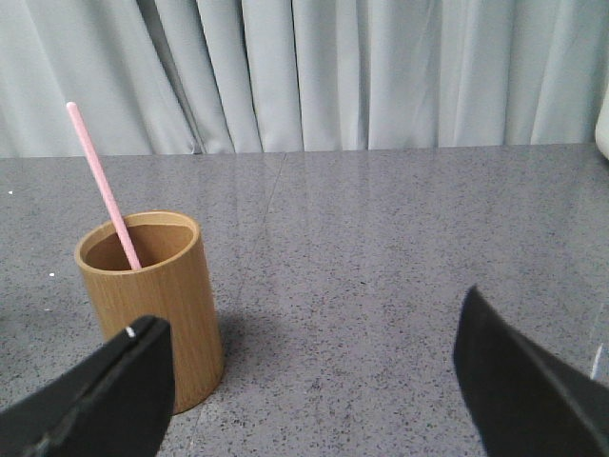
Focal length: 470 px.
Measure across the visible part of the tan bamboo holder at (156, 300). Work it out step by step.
Physical span ≈ 15.0 cm
Edges: (128, 215), (192, 407)
Span in pixels = sqrt((192 - 128)^2 + (407 - 215)^2) = 202 px
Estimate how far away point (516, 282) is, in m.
0.458
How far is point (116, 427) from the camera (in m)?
0.087
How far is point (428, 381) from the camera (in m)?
0.362
